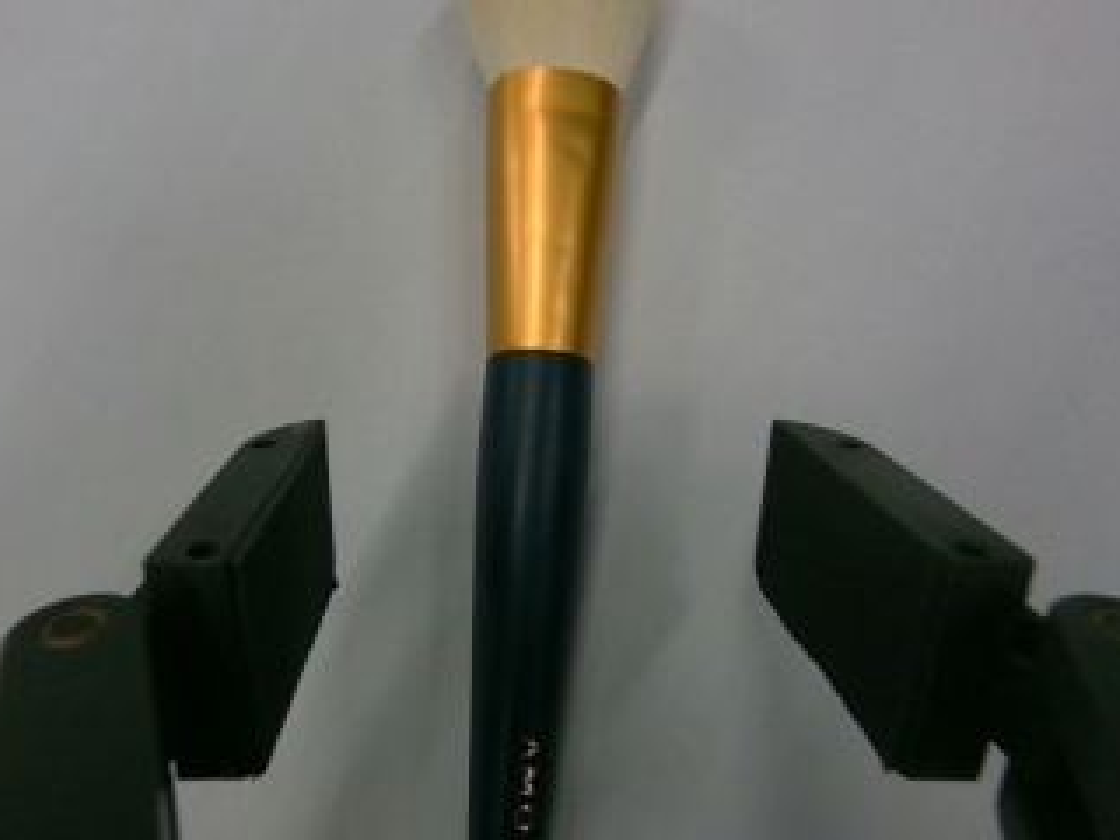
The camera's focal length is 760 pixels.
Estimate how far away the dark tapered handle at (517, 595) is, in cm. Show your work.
Real span ≈ 1.4 cm
Opposite edges: (477, 592), (571, 599)
Apparent span = √((571 - 477)² + (599 - 592)²) = 94 px
Depth = focal length × real span / apparent span = 760 × 1.4 / 94 = 11.3 cm
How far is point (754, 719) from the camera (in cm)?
11.6
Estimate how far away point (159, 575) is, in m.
0.067
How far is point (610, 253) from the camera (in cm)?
13.3
